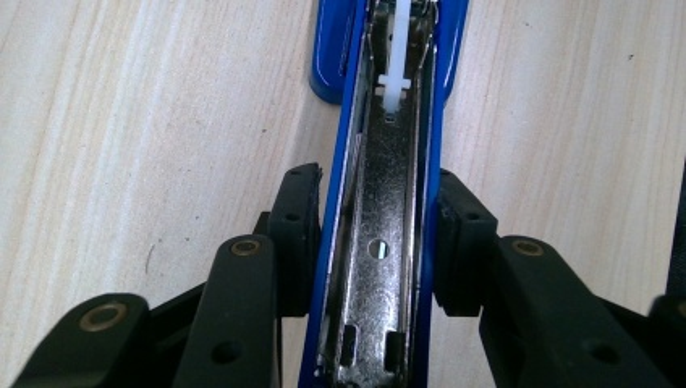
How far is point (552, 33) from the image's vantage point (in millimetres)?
132

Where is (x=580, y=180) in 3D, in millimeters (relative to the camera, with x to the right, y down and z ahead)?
(86, -5, 127)

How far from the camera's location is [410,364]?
7.1cm

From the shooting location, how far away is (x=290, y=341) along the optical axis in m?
0.110

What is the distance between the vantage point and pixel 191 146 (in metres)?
0.121

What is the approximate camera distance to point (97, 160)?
11.9 cm

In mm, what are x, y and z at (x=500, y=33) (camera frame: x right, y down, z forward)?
(59, -60, 131)

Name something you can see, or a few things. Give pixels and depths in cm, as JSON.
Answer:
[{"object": "opened blue stapler", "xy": [381, 201], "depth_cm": 8.1}]

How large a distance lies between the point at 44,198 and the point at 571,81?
0.192 metres

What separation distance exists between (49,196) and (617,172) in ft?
0.658

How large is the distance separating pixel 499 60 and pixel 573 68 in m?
0.029

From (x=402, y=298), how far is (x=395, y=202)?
0.83 inches

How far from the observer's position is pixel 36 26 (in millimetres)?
122

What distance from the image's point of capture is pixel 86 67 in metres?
0.122

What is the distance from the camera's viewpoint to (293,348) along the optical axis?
0.110m
